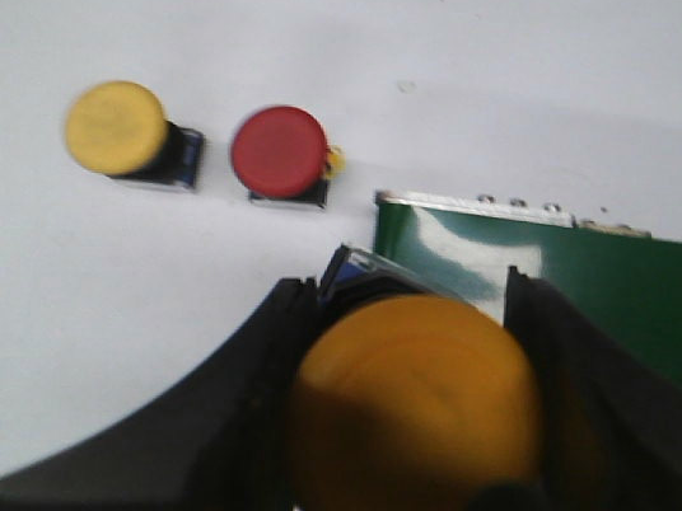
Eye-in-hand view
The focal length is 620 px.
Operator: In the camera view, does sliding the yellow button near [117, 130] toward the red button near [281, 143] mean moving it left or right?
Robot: right
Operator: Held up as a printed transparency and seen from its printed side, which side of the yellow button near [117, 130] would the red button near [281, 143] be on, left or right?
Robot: right
